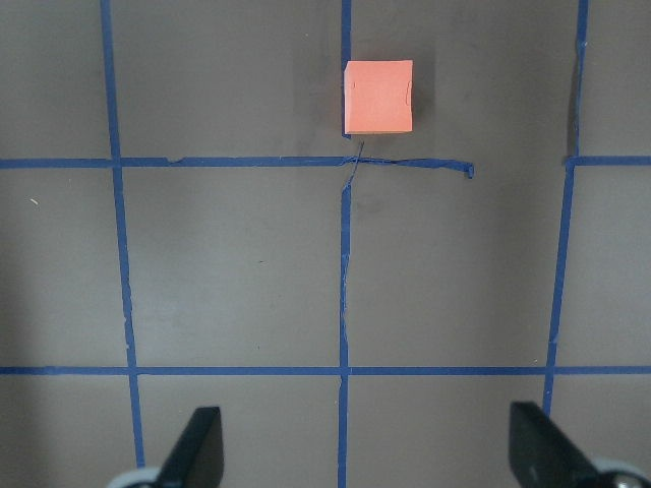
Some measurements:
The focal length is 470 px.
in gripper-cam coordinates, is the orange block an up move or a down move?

Up.

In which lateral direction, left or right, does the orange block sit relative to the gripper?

Right.

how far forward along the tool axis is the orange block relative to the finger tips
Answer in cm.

28.9 cm.

